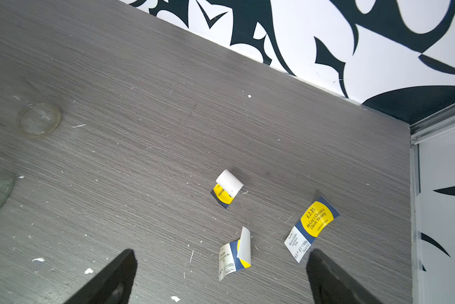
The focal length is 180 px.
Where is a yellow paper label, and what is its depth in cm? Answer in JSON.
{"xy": [317, 216], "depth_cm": 33.1}
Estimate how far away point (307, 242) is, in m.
0.313
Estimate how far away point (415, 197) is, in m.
0.369
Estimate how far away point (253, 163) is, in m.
0.357
